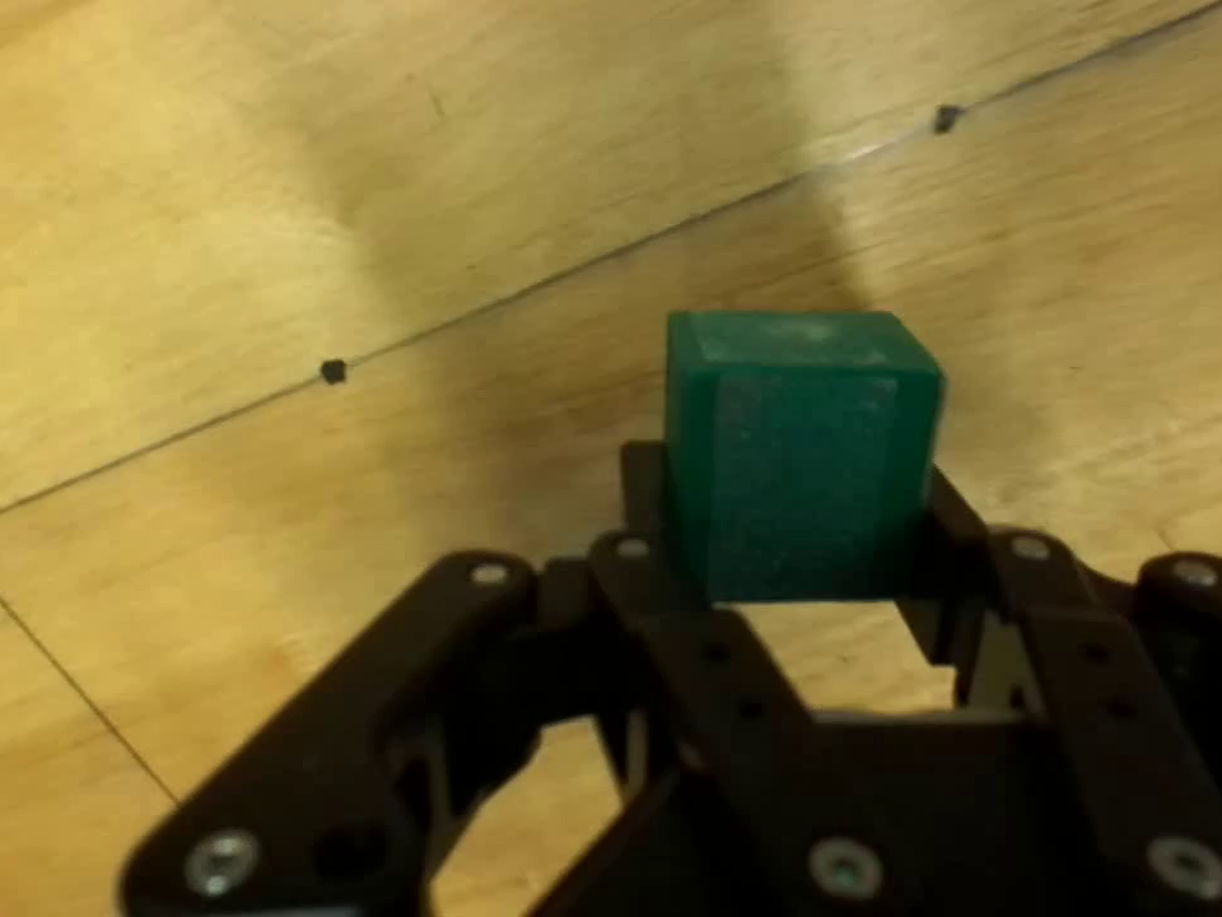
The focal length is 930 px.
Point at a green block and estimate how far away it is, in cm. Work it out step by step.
Location: (810, 473)
Endpoints: (665, 457), (932, 457)
Size in pixels = 932 - 665 = 267 px
Real size ~ 4.0 cm
Depth = focal length * real size / size in pixels = 930 * 4.0 / 267 = 13.9 cm
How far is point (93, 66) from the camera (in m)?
0.182
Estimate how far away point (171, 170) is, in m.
0.188
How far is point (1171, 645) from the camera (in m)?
0.115
